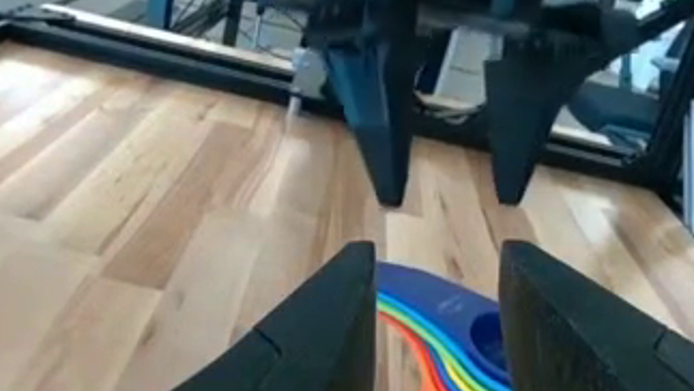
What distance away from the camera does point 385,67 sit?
0.868 ft

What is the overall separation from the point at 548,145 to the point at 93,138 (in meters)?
0.487

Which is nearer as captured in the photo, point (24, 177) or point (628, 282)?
point (24, 177)

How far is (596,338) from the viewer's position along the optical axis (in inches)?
2.87

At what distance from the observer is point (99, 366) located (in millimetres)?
346

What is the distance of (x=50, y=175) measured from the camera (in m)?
0.505

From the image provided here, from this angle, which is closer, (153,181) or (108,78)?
(153,181)

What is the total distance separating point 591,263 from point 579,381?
0.531 meters

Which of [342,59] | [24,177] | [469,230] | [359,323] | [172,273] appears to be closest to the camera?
[359,323]

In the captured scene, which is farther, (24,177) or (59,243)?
(24,177)

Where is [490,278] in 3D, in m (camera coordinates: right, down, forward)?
(0.107, 0.060, 0.512)

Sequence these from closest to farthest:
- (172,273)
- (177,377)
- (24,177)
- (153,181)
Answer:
(177,377) < (172,273) < (24,177) < (153,181)

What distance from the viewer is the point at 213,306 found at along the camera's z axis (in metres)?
0.410

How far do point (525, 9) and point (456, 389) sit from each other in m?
0.158

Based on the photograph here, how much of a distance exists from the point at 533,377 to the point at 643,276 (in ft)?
1.756

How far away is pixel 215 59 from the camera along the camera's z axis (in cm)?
80.7

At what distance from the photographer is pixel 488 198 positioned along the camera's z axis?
0.655 metres

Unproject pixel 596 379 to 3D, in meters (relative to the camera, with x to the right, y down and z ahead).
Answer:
(0.025, 0.019, 0.070)

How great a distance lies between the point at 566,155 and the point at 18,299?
595 mm

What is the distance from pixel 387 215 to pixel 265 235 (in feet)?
0.388

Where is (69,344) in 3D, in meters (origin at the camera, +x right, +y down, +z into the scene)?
(-0.136, 0.073, 0.355)

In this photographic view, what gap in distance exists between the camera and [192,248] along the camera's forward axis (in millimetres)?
460

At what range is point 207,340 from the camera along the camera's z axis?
0.381 m
